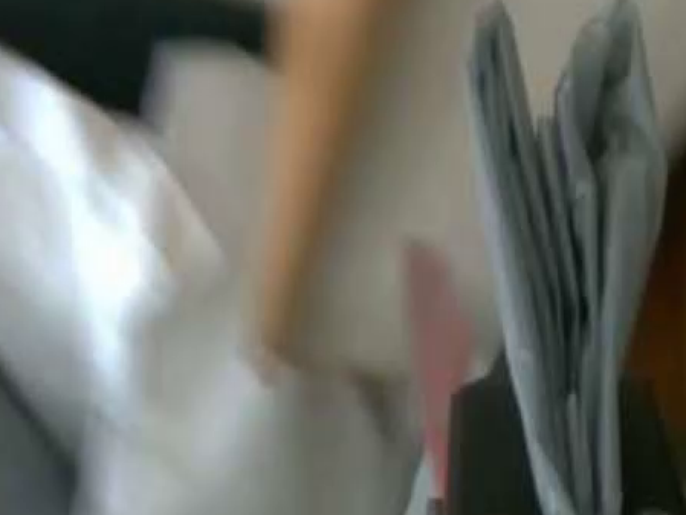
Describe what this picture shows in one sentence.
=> A blurry close-up shows a bunch of folded, thin sheet-like material on the right, with a shiny pale crumpled-looking shape on the left and a beige background crossed by a tan strip.
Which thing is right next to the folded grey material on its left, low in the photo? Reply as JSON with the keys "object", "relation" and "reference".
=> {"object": "pinkish-red pointed strip", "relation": "next to, on the left of", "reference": "folded grey material"}
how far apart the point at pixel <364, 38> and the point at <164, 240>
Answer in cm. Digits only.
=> 31.9
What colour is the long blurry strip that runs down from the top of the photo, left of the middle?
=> It is tan or light orange-brown.
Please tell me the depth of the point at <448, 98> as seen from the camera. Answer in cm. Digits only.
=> 33.4
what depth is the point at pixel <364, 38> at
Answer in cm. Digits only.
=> 30.8
